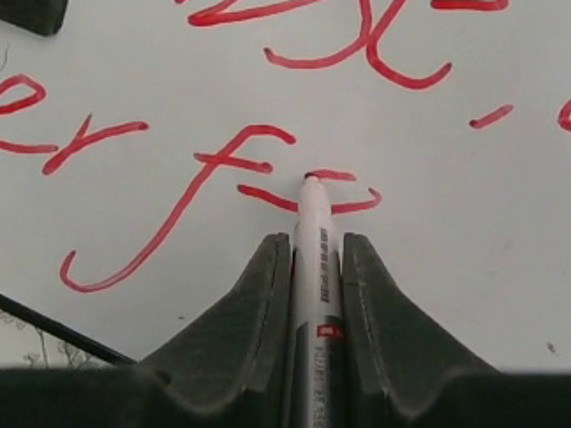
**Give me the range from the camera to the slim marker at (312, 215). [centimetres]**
about 15.2cm

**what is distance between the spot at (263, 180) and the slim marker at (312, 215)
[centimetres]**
about 3.5cm

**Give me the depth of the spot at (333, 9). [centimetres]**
about 16.1cm

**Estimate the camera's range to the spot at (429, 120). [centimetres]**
about 16.6cm

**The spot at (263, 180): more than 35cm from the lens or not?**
nope

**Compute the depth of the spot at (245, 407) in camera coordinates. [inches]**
about 2.7in

